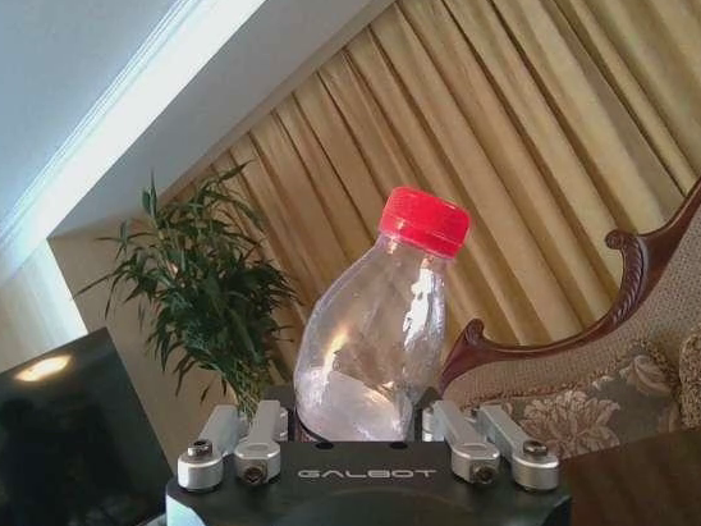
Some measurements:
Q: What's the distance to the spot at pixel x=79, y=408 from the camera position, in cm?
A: 225.3 cm
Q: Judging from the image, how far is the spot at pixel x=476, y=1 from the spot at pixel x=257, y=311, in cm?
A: 168.3 cm
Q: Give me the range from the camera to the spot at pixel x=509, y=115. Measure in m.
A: 2.238 m
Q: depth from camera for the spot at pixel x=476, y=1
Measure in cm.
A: 224.3 cm
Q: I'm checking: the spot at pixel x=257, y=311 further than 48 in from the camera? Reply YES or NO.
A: YES
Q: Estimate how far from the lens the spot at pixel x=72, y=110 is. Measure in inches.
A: 87.0 in
